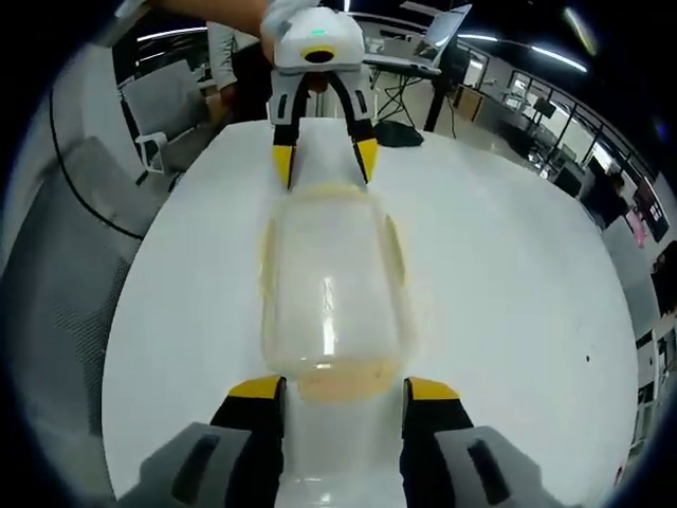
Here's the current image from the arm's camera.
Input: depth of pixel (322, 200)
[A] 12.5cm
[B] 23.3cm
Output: B
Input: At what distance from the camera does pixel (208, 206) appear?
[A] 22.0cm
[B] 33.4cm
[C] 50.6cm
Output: A
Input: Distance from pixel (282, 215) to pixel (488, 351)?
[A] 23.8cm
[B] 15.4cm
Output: A
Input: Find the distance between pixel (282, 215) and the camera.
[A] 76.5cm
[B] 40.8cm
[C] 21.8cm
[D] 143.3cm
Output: C
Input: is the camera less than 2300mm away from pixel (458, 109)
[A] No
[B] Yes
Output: A
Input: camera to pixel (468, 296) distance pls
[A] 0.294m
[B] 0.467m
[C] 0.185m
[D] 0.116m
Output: C
